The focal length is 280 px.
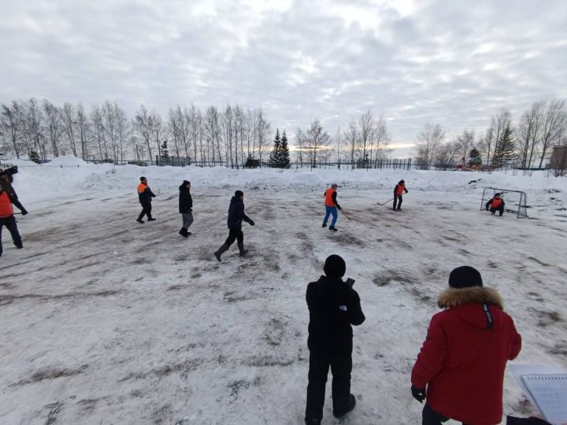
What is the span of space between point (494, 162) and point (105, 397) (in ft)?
201

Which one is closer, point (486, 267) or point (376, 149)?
point (486, 267)

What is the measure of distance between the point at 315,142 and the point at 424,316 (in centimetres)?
4396

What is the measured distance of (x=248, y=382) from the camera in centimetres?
317

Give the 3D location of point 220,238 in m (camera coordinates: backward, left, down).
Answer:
(-8.70, 1.97, 0.83)

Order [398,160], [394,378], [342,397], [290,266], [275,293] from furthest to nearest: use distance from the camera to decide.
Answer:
[398,160] > [290,266] > [275,293] > [394,378] > [342,397]

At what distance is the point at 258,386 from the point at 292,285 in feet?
8.37

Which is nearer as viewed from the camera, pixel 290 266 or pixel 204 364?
pixel 204 364

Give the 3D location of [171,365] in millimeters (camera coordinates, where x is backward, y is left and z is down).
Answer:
(-3404, 1380, 1884)

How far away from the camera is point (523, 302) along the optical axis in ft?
16.3

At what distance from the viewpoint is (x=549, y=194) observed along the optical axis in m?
17.7

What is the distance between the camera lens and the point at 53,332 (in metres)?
4.03

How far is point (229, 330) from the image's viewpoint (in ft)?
13.5

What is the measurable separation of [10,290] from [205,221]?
6306 mm

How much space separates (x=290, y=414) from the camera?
9.15ft

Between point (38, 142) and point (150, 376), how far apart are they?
60873 millimetres

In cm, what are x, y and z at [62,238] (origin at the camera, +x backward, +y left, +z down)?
(-869, 693, 83)

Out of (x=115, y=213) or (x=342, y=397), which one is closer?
(x=342, y=397)

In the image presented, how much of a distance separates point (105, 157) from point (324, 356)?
191 feet

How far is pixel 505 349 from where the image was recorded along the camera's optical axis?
1718mm

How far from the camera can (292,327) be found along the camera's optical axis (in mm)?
4172

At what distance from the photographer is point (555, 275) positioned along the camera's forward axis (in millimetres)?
6176

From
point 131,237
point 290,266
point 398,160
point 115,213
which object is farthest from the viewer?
point 398,160
